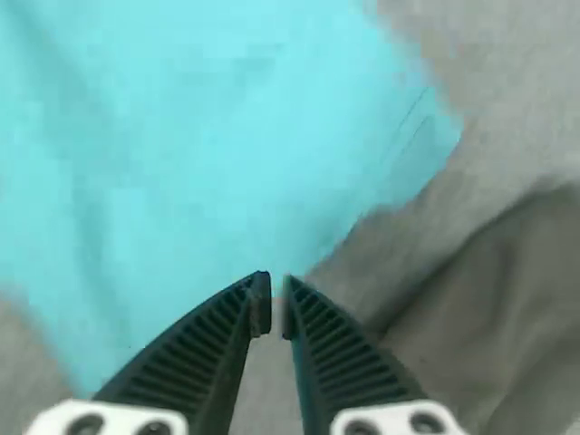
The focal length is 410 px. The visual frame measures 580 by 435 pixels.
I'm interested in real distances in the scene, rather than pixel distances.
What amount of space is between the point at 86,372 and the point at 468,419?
21.2cm

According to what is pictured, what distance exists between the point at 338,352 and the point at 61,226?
153 mm

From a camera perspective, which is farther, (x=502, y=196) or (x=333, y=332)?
(x=502, y=196)

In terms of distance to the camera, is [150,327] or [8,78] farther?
[150,327]

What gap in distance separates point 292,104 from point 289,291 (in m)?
0.12

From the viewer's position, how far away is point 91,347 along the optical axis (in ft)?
0.65

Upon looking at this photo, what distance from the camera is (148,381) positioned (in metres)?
0.08

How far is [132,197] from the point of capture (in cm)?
19.6

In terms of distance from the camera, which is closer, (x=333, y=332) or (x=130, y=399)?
(x=130, y=399)

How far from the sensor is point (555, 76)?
10.06 inches

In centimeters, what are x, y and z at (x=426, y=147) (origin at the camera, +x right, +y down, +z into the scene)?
(7.4, -4.1, 23.7)

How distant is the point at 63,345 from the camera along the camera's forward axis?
195 millimetres

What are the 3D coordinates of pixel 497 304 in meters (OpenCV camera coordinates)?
(0.115, 0.050, 0.238)

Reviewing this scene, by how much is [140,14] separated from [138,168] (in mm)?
69

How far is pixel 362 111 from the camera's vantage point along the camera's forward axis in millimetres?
223

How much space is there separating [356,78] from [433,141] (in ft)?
0.19

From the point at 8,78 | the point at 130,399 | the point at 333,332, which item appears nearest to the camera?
the point at 130,399

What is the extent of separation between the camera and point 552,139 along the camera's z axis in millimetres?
262

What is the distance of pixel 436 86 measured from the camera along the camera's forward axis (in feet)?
0.76

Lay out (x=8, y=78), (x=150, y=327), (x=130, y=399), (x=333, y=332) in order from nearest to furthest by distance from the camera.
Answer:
1. (x=130, y=399)
2. (x=333, y=332)
3. (x=8, y=78)
4. (x=150, y=327)

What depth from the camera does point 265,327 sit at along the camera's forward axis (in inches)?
4.97

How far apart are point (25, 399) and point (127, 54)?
0.17 metres

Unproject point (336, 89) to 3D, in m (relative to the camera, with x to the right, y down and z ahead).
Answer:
(0.020, -0.068, 0.217)
